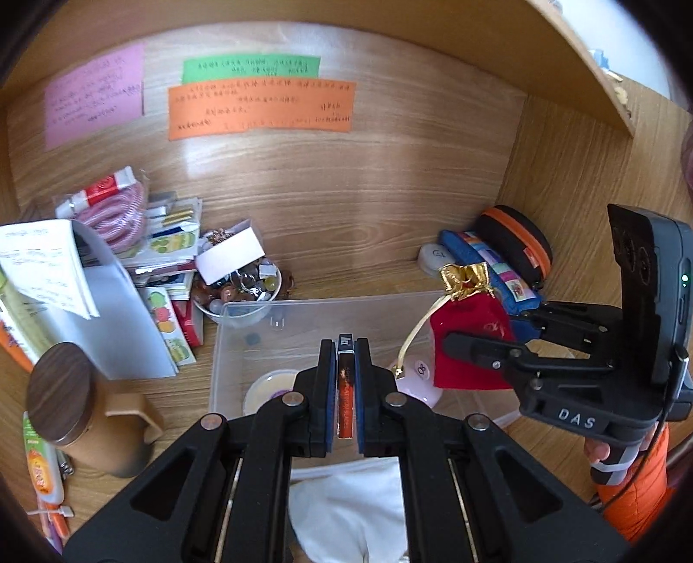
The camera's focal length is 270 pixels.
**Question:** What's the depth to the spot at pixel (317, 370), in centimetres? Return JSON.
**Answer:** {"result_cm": 9.5}

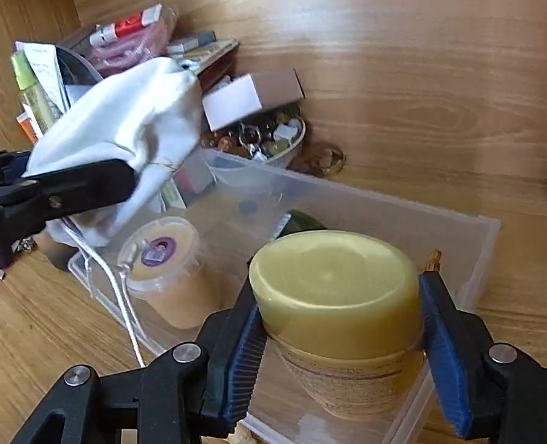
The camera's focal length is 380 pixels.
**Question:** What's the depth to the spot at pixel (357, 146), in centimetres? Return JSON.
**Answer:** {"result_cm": 38.7}

